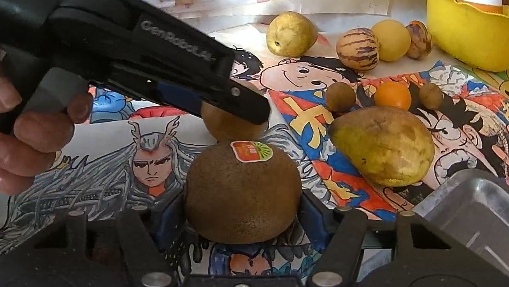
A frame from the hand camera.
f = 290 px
Input: If you pan a magnifier upward starting at the photo's bottom edge, which of the green-brown pear at column 383, row 146 or the striped melon does it pass over first?
[A] the green-brown pear
[B] the striped melon
Output: A
Input: For someone facing the lens head-on, which arm, right or left, would have to reach across their body to touch the yellow bowl at column 473, row 40?
[A] right
[B] left
Output: A
Input: Would nudging the brown kiwi rightward in the camera's view give it more room from the striped melon?
[A] yes
[B] no
Output: B
Input: If detections are sorted by top-left-origin y in descending order, which comes first, the green-brown pear at column 383, row 146 or the striped melon?
[A] the striped melon
[B] the green-brown pear
Output: B
Input: Suppose you tipped the photo onto its side so its top edge faced right. Which of the yellow pear at column 292, row 34 or the brown kiwi would sit nearer the right edge?
[A] the brown kiwi
[B] the yellow pear
Output: B
Input: If a tool sweeps the brown kiwi leftward in the camera image, does the brown kiwi get closer to the striped melon?
[A] no
[B] yes
Output: A
